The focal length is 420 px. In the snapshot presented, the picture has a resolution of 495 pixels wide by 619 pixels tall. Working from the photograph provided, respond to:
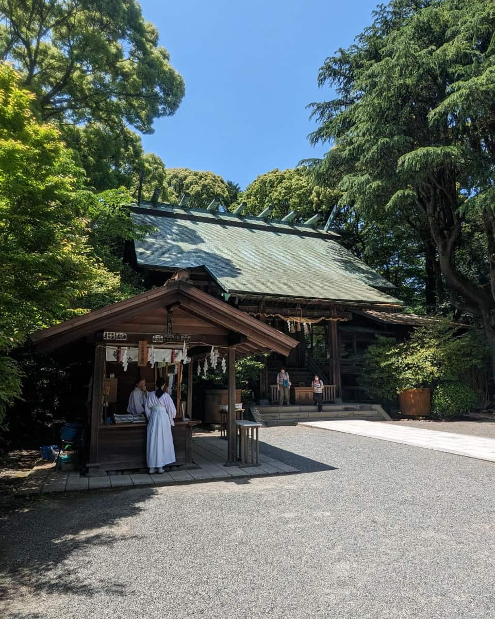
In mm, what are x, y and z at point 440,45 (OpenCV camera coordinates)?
(7942, -10847, 17141)

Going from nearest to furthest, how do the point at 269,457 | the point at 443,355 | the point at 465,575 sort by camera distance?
1. the point at 465,575
2. the point at 269,457
3. the point at 443,355

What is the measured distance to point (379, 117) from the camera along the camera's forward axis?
17.1 m

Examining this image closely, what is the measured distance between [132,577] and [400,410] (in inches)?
568

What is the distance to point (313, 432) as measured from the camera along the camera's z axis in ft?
39.6

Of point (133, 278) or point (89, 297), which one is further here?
point (133, 278)

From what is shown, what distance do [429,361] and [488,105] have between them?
918cm

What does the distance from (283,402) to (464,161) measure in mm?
11604

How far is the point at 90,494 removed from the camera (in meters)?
6.05

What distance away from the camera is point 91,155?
1797 cm

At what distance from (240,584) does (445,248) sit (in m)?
17.8

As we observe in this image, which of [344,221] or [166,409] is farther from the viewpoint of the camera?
[344,221]

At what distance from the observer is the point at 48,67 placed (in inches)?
675

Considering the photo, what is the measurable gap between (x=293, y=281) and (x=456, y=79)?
9.87 m

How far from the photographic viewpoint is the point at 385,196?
58.8 ft

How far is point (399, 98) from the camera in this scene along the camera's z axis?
16.8 m

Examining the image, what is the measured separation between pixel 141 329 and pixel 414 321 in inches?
528

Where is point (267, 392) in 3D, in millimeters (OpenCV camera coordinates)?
(752, 3056, 15391)

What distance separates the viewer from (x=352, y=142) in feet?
60.3

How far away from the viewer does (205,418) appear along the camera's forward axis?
1312cm

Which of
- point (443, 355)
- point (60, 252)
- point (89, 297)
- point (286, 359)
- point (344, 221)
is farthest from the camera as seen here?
point (344, 221)

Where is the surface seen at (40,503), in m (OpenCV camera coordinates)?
(-2.79, 2.62, 5.63)

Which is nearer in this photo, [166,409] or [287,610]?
[287,610]
